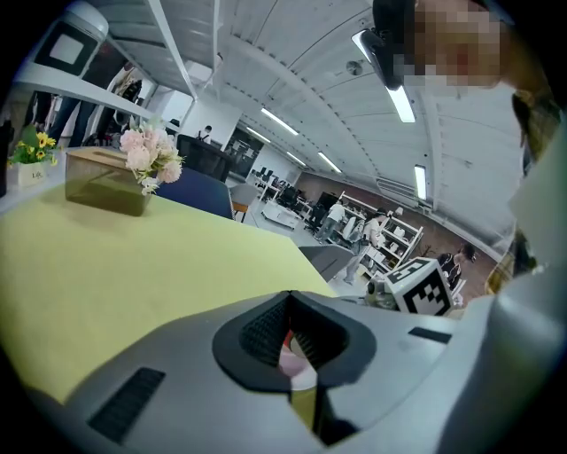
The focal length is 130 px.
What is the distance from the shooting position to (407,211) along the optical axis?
331.1 cm

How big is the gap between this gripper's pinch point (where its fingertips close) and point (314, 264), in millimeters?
764

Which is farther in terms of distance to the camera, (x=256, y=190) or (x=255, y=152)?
(x=255, y=152)

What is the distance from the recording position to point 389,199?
3.745 m

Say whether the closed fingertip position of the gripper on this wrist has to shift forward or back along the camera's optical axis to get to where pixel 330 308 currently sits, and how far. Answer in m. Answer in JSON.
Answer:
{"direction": "back", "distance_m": 0.038}

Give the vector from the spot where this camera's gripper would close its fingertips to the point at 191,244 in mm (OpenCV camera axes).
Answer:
(-207, -15, 142)

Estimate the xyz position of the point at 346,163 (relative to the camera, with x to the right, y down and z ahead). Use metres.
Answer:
(2.184, -2.215, 4.264)

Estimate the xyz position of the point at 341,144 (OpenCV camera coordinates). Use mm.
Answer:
(1634, -2354, 3383)

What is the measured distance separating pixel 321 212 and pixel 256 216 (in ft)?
7.626

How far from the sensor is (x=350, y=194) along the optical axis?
15.552 feet

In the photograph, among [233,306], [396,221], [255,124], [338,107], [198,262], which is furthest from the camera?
[255,124]

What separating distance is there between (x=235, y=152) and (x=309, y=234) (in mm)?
4139

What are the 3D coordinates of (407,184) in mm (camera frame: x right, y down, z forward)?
(3501, -1177, 2949)

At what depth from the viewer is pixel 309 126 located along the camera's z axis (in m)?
3.370

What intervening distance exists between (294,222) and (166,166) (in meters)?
3.595

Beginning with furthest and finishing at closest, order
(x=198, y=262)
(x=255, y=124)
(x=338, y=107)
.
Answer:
(x=255, y=124), (x=338, y=107), (x=198, y=262)

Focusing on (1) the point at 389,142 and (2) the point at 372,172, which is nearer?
(1) the point at 389,142

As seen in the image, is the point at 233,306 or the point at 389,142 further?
the point at 389,142

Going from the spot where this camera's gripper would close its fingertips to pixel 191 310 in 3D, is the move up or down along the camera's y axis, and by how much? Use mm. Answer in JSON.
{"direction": "down", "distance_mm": 61}

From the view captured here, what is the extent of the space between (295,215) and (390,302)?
3565 mm

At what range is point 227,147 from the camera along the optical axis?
4.441m

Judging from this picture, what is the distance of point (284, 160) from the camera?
187.21 inches

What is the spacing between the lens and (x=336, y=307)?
2.84 inches

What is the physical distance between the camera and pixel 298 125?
366.3 cm

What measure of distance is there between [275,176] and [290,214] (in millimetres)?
1842

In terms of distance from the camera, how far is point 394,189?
334.3 cm

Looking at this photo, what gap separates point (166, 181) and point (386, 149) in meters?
3.739
